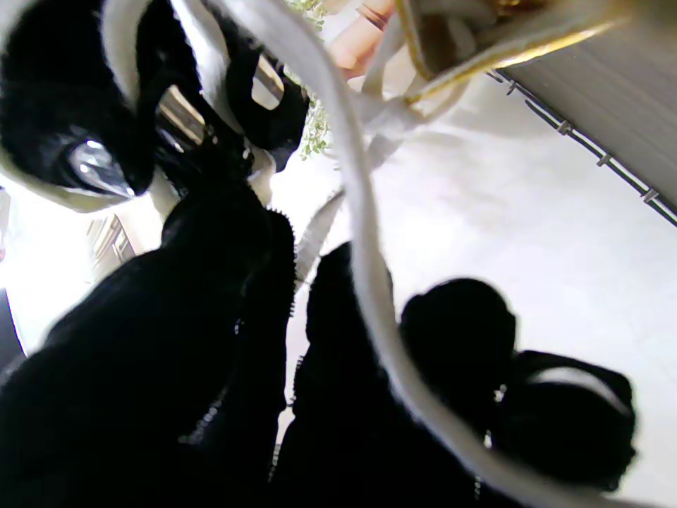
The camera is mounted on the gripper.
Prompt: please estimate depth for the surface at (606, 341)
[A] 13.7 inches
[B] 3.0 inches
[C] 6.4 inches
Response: A

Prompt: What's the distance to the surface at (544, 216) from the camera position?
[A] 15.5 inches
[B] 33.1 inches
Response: A

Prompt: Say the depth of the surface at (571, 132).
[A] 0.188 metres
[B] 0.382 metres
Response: B

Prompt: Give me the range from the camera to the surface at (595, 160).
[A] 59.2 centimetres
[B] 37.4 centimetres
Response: B

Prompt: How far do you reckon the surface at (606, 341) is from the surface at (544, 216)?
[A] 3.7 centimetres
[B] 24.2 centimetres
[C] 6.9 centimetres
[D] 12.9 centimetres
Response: D

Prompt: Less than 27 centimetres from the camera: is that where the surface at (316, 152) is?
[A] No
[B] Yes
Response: A

